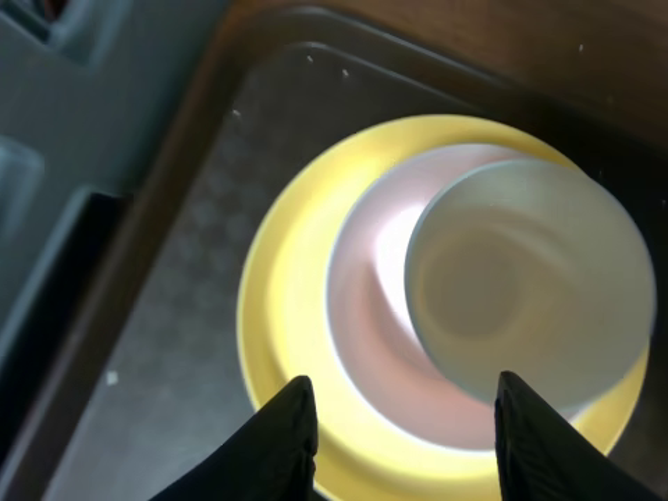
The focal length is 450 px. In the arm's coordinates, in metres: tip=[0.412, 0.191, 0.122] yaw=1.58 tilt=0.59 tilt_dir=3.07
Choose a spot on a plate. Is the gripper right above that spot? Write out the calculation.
Plate: at (377, 464)
Where the gripper would land: (383, 362)
Offset right in the image ~ -0.002 m
Offset up in the image ~ -0.046 m
Image right, in the arm's axes = (cos(yaw), sin(yaw)) = (cos(1.58), sin(1.58)) = (-0.009, 1.000)
Image up, in the arm's axes = (-sin(yaw), cos(yaw)) = (-1.000, -0.009)
Move = offset right * image right + offset up * image up = -0.002 * (-0.009, 1.000) + (-0.046) * (-1.000, -0.009) = (0.046, -0.002) m
Target = tip + move = (0.412, 0.191) + (0.046, -0.002) = (0.458, 0.189) m
Distance to move = sqrt(0.046**2 + (-0.002)**2) = 0.046 m
Lined up (within 0.02 m)? 0.046 >= 0.02, so no
